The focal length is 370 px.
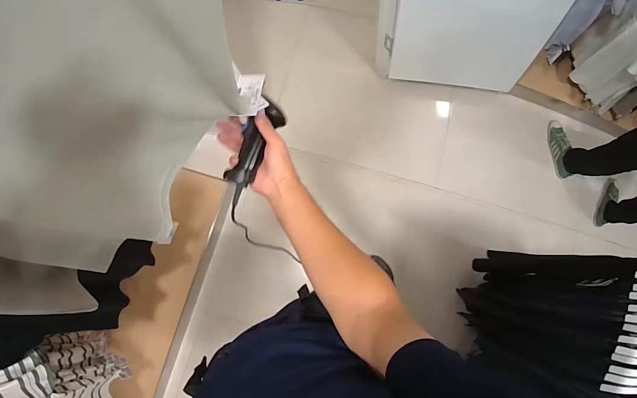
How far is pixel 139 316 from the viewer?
1.432 metres

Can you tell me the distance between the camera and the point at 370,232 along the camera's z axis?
1.507m

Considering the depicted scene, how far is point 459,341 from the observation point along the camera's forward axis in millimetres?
1320

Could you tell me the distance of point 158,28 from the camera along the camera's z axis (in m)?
0.250

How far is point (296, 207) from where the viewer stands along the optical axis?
53.8 cm

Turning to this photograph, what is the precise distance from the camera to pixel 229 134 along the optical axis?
583 millimetres

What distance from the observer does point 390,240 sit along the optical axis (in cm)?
149.5

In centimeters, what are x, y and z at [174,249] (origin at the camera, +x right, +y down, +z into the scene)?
(-59.0, 21.7, 142.8)

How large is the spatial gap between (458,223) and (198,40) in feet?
4.728

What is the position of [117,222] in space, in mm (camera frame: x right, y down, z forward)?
(-247, 33, 404)

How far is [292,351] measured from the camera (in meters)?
0.415

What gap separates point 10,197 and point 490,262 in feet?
5.378

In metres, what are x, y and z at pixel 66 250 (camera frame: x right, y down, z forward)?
(-0.293, 0.068, 0.357)

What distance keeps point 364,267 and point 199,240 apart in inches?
47.27

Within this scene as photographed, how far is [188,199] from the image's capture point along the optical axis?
64.29 inches
